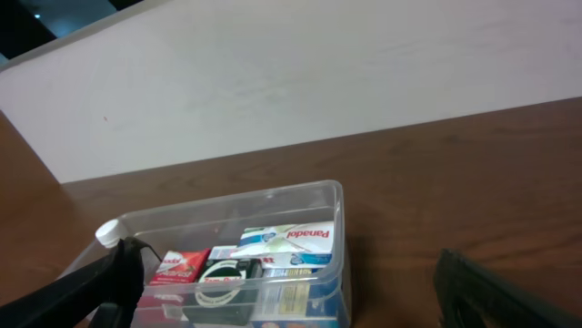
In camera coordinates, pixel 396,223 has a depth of 37.6 cm.
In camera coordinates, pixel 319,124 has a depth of 63.7 cm.
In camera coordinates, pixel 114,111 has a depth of 77.4 cm.
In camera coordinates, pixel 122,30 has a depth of 64.2 cm.
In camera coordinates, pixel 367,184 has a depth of 46.3 cm.
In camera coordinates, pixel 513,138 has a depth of 45.0 cm.
